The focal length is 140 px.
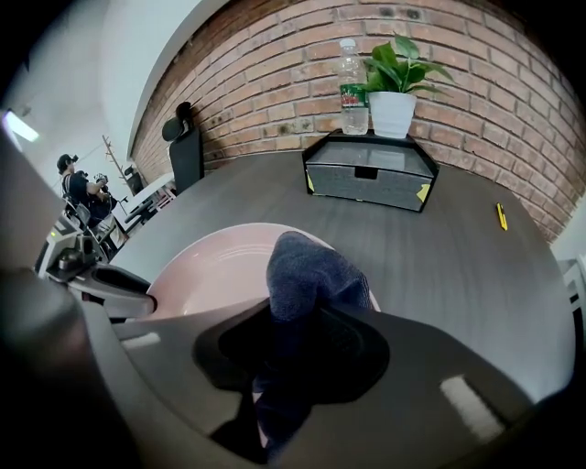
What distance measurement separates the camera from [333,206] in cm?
22.1

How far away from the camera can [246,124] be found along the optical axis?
19.76 inches

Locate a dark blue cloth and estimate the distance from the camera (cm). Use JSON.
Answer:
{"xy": [307, 270], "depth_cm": 9.1}

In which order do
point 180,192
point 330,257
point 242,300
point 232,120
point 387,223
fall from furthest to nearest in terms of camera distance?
point 180,192 → point 232,120 → point 387,223 → point 242,300 → point 330,257

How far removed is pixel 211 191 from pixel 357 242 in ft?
1.36

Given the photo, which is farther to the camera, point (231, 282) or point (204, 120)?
point (204, 120)

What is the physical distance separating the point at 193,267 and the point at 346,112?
42.0 centimetres

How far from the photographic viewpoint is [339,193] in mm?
225

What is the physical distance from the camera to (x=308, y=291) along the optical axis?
8.3cm

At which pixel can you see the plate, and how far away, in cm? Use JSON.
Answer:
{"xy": [215, 267], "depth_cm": 16.3}

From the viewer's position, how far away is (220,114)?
50.5 cm

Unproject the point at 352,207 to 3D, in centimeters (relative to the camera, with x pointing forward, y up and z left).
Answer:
(21.1, 3.4, -9.7)

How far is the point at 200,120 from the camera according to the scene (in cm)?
56.6

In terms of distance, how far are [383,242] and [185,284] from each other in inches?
10.05

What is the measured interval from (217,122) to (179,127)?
223mm

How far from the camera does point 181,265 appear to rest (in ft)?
0.49

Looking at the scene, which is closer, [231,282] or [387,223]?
[231,282]

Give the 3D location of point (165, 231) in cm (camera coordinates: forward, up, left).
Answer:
(28.1, -0.7, 32.7)

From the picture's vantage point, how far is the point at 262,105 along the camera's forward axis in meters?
0.42
